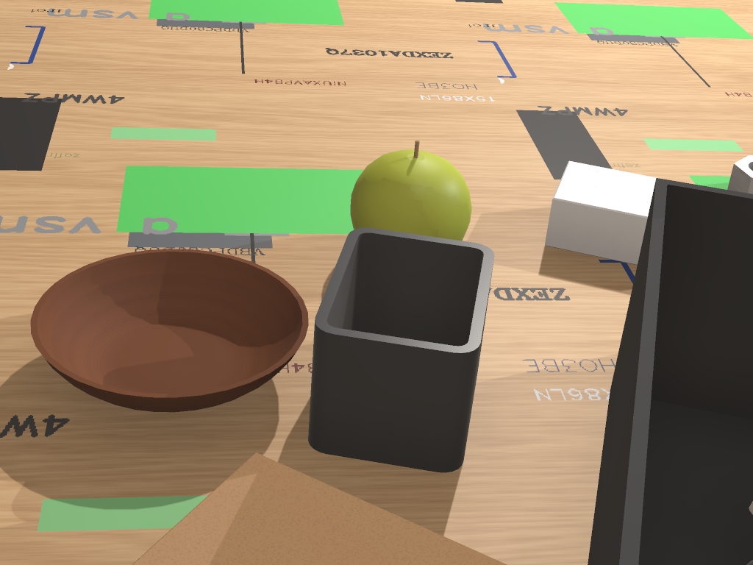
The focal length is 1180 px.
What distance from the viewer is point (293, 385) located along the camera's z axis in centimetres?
58.2

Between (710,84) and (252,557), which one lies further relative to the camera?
(710,84)

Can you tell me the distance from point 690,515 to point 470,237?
26.1cm

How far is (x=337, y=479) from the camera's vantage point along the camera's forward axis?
52.4 centimetres

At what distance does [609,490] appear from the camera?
430mm

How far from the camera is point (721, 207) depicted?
0.531 meters

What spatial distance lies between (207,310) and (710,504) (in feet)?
0.885

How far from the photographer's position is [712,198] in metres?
0.530

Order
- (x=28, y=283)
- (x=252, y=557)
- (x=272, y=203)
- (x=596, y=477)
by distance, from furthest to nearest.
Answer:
(x=272, y=203), (x=28, y=283), (x=596, y=477), (x=252, y=557)

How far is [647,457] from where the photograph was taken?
1.801 ft

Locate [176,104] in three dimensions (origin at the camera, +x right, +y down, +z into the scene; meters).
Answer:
(-0.148, -0.132, 0.873)

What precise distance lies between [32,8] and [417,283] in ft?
1.951

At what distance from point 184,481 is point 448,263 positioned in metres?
0.170

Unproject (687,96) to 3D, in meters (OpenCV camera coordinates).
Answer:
(0.256, -0.153, 0.968)

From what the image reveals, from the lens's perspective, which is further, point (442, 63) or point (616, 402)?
point (442, 63)

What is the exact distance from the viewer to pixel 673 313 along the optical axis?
56.3 cm

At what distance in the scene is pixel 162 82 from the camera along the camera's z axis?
908 millimetres
